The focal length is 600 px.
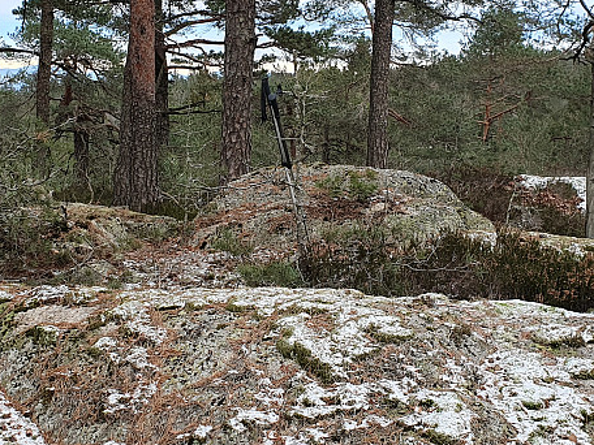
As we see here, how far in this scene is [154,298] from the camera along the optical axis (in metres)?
3.23

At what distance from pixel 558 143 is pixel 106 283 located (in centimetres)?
2139

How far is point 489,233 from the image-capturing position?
5585 millimetres

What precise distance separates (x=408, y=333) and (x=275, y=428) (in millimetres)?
902

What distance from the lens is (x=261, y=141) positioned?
1655 cm

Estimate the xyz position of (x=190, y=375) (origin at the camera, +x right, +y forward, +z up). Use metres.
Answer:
(-0.47, 2.58, -0.66)

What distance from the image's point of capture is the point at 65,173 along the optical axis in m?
5.12

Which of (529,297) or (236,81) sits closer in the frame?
(529,297)

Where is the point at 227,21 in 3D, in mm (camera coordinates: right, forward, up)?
(-982, 8027, 2792)

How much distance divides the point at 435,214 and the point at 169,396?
4095 millimetres

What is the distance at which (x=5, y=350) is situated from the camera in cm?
277

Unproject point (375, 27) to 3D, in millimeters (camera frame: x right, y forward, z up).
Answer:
(1462, 11242, 3711)

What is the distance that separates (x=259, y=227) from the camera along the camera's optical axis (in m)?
6.02

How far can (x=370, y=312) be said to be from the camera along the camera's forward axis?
120 inches

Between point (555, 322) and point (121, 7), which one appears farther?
point (121, 7)

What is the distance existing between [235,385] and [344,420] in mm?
468

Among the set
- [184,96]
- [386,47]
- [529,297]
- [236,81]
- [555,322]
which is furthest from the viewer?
[184,96]

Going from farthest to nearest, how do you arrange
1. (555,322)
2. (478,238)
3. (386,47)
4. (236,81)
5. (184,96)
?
(184,96), (386,47), (236,81), (478,238), (555,322)

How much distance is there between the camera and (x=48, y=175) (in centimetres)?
493

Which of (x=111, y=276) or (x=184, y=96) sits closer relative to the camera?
(x=111, y=276)

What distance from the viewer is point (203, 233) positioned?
6137 millimetres

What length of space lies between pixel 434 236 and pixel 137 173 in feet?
15.5

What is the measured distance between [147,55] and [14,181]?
3980 millimetres
